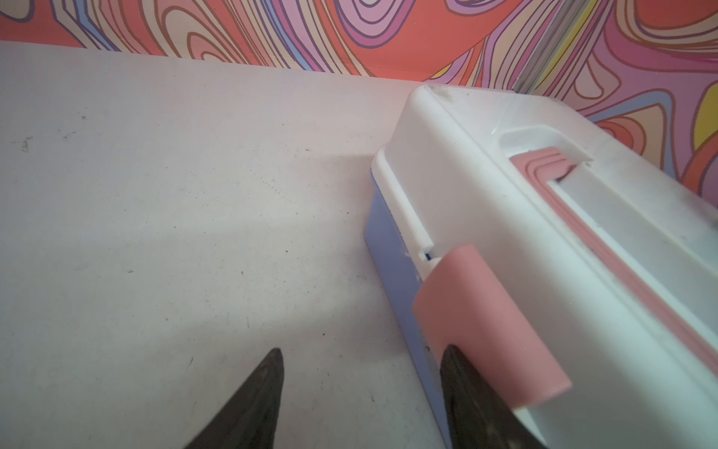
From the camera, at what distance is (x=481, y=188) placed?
0.105m

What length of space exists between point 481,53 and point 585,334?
0.665 m

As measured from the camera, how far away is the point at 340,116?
1.201 ft

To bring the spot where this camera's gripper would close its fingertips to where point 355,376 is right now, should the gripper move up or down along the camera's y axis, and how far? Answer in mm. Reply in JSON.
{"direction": "down", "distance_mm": 43}

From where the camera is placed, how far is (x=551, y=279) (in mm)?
83

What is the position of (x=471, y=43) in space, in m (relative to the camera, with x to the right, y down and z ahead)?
(0.239, -0.364, 0.551)

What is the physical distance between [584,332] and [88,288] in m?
0.257

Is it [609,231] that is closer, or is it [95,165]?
[609,231]

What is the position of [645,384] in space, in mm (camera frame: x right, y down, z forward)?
(75, 41, 66)

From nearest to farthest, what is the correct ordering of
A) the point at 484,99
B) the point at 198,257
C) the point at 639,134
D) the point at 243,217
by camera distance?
the point at 484,99, the point at 198,257, the point at 243,217, the point at 639,134

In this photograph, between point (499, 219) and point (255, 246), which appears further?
point (255, 246)

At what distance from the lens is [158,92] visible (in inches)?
12.23

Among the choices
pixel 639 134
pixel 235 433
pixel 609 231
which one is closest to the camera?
pixel 235 433

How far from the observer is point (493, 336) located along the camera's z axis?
7.4cm

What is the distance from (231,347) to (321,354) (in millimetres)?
56

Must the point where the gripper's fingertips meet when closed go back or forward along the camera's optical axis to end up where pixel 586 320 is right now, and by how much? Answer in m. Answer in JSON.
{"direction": "back", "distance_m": 0.019}

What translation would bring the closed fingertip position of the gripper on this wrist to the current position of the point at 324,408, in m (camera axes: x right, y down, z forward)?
(-0.022, 0.052, 0.053)

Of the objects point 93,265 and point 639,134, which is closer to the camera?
point 93,265

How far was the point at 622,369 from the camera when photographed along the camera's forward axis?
6.9 centimetres

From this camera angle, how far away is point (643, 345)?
69 millimetres

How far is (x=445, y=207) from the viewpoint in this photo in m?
0.124

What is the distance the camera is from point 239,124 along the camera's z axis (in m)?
0.304

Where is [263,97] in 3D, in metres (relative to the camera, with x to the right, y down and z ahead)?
(-0.141, -0.163, 0.355)

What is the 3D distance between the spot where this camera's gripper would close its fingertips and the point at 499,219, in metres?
0.075

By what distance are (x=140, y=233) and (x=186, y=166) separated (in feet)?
0.257

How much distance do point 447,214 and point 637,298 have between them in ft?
0.222

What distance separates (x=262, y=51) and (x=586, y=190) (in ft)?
1.642
